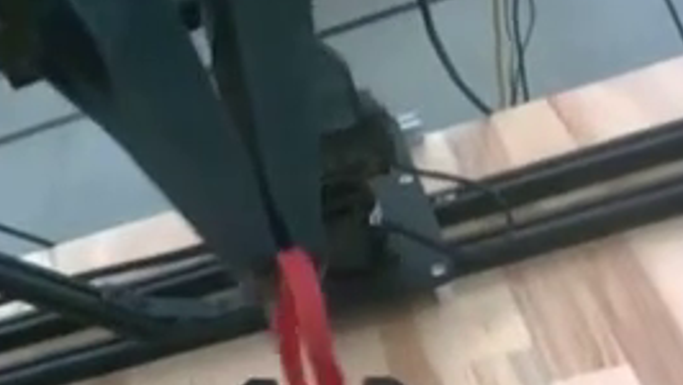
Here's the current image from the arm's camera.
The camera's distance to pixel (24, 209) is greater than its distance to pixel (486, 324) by 205.0 cm.
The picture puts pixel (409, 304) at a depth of 55.9 cm.
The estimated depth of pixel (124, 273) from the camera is 65.2 cm.
